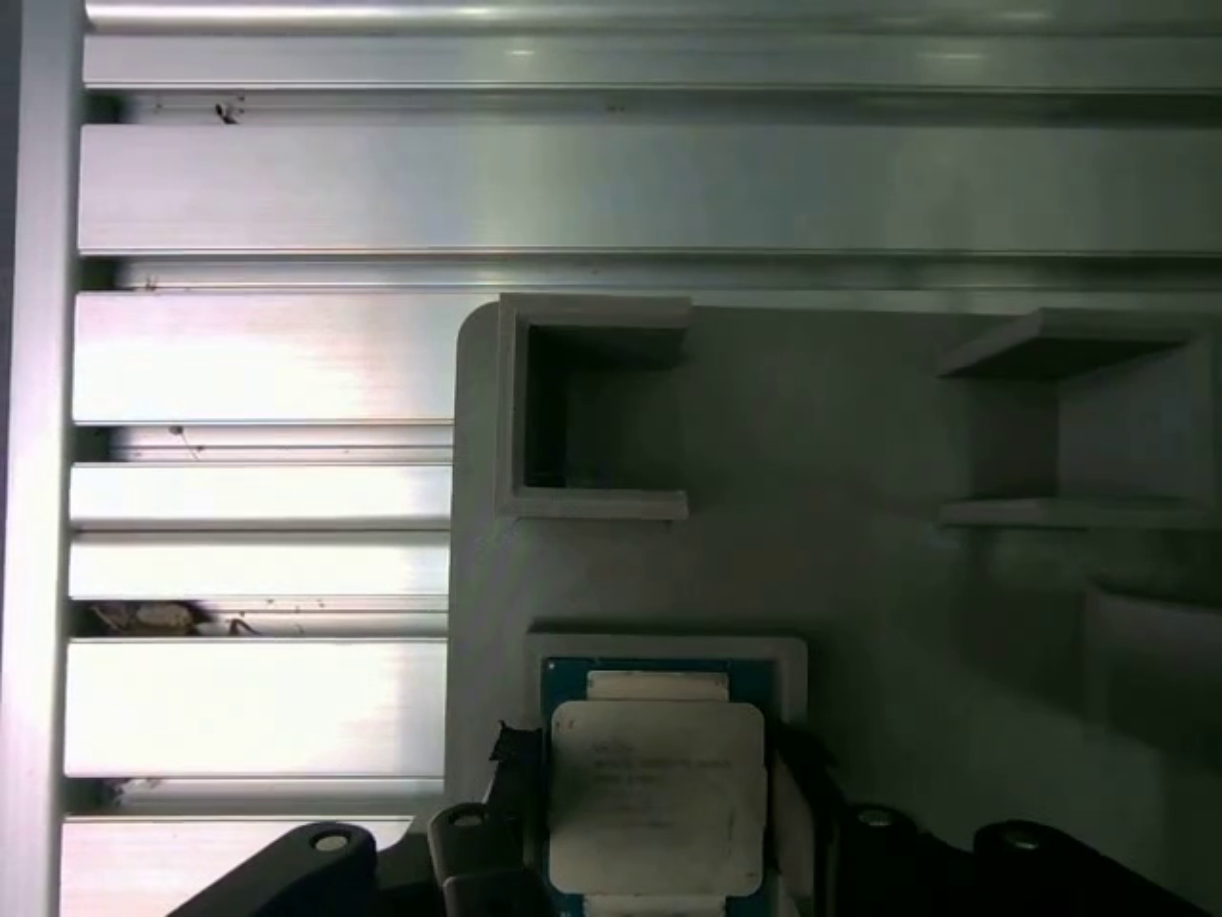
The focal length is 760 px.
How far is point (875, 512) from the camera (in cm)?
16.7
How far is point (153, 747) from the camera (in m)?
0.17
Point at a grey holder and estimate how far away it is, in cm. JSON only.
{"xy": [569, 352], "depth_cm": 15.2}
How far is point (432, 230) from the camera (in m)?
0.18
